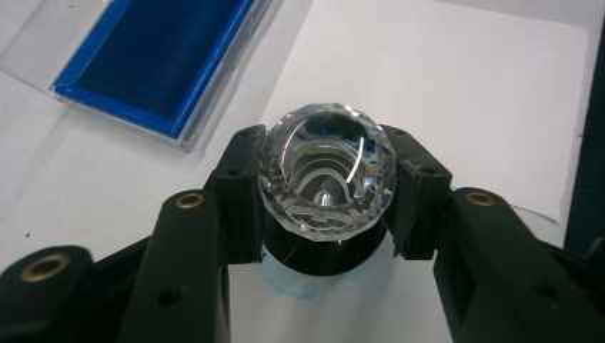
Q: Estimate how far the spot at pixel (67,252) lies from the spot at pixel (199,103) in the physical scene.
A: 11.0 centimeters
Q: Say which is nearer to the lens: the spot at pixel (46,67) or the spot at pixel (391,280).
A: the spot at pixel (391,280)
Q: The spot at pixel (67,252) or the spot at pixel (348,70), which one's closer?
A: the spot at pixel (67,252)
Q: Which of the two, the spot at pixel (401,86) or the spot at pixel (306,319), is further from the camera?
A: the spot at pixel (401,86)
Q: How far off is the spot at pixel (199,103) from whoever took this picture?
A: 15.9 centimeters
